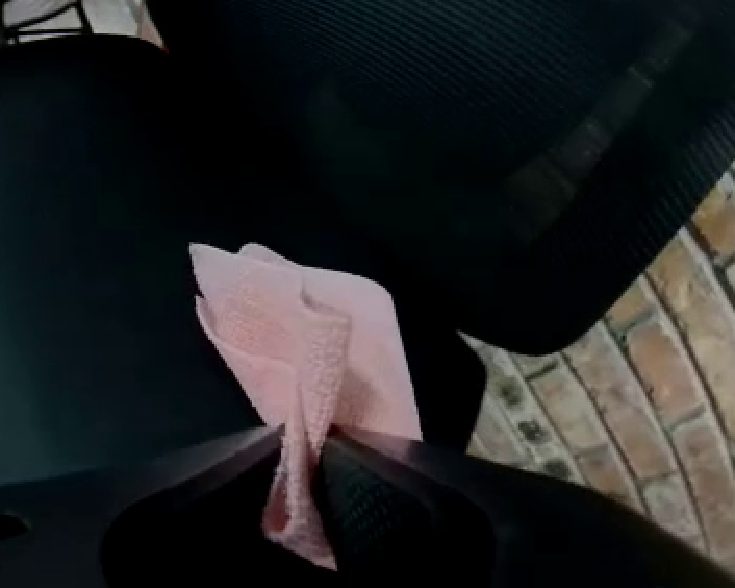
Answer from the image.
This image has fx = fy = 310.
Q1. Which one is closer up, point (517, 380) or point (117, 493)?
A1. point (117, 493)

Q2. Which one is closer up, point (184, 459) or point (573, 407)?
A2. point (184, 459)

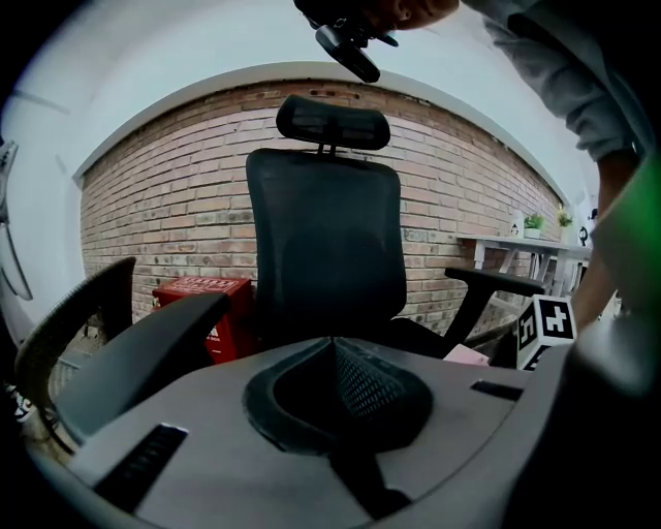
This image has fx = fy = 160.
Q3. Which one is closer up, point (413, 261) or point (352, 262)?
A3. point (352, 262)

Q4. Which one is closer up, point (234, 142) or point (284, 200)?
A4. point (284, 200)

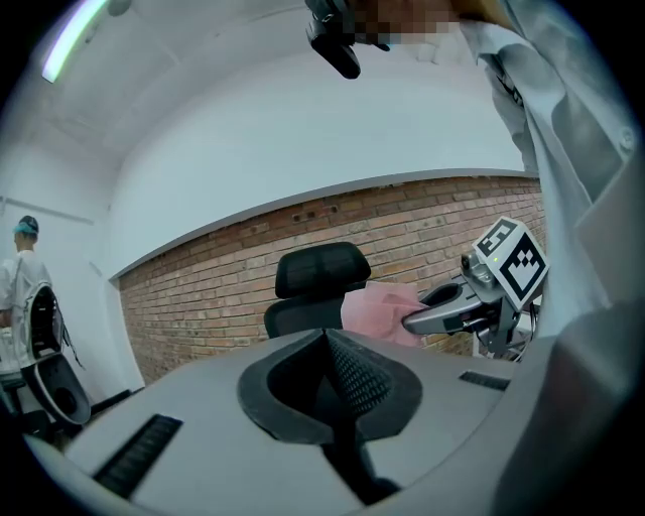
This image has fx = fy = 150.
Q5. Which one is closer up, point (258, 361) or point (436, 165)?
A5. point (258, 361)

